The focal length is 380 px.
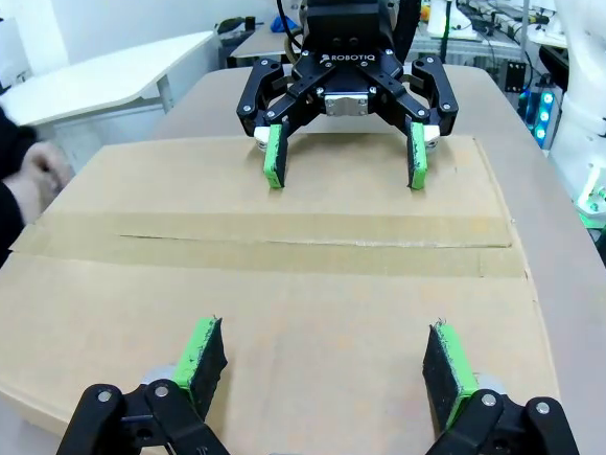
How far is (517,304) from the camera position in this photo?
169mm

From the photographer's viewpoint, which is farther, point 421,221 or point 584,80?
point 584,80

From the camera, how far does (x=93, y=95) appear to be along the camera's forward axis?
0.880m

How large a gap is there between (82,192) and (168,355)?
0.199m

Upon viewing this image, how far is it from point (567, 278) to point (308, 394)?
27.5 cm

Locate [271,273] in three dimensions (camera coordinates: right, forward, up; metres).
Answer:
(-0.018, 0.207, -0.025)

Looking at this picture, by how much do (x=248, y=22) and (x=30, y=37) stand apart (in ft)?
5.457

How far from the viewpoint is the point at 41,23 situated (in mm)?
1313

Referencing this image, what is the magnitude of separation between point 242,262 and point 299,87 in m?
0.134

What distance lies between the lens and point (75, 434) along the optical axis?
73 millimetres

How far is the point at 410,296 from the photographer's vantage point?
0.613 feet

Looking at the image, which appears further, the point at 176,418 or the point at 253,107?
the point at 253,107

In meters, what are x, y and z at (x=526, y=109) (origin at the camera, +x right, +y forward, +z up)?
(1.263, 1.831, 0.695)

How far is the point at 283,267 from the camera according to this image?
20.9 cm

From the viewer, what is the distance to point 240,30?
2.631 m

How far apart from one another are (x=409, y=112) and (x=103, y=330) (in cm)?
23.3

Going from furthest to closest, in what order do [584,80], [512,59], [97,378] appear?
[512,59]
[584,80]
[97,378]

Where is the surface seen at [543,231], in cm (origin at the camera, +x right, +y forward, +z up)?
(24.7, 33.4, -0.1)

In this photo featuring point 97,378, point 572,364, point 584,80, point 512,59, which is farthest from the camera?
point 512,59

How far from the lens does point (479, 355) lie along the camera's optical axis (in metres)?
0.152

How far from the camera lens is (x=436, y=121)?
0.800 feet

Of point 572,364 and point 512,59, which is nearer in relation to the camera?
point 572,364

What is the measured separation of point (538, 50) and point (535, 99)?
0.356 metres
